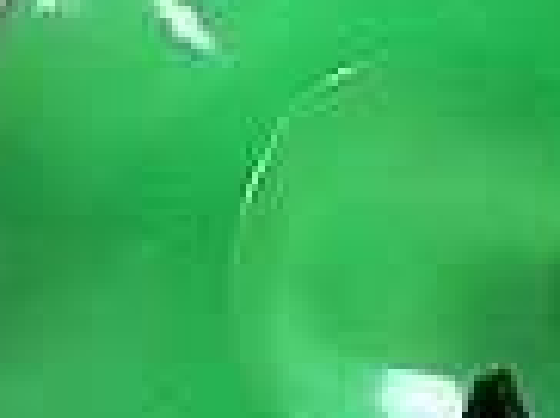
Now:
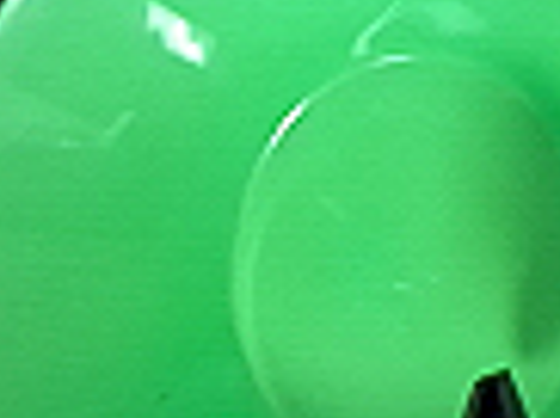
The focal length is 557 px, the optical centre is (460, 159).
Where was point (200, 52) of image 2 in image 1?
moved
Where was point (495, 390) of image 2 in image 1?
on the gripper
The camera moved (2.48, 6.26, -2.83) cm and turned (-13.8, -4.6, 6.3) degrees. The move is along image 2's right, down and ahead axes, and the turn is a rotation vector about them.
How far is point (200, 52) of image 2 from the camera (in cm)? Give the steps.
Same point in image 1: it moved, so can't triangulate
Estimated depth ≈ 14.2 cm
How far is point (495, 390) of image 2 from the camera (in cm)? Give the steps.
Same point in image 1: it moves with the camera, so can't triangulate
Estimated depth ≈ 11.3 cm
